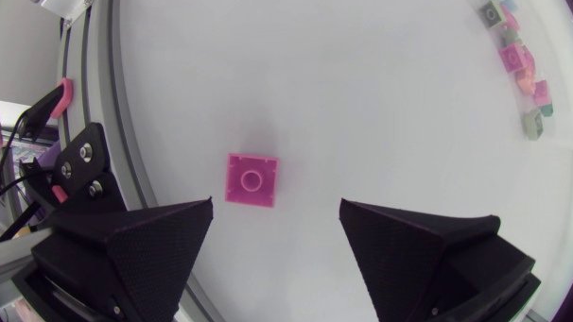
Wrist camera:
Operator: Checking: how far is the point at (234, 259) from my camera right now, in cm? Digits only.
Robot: 15.7
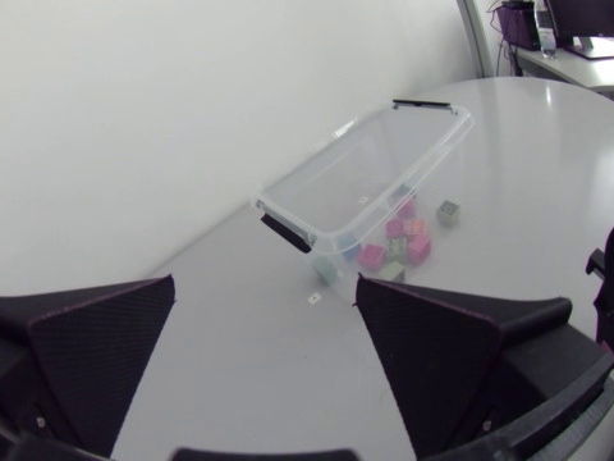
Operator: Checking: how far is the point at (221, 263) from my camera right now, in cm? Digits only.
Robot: 58.5
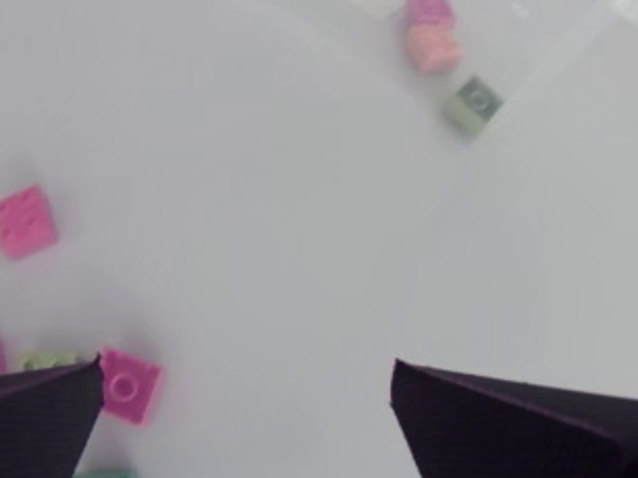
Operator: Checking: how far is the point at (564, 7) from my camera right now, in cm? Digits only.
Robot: 18.0
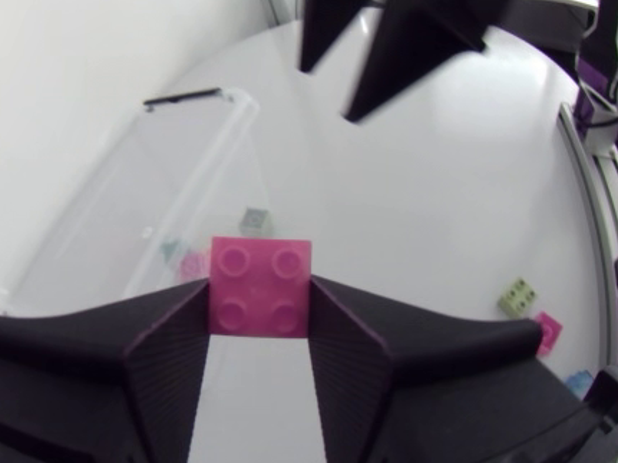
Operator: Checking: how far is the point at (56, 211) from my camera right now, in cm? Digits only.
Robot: 51.8
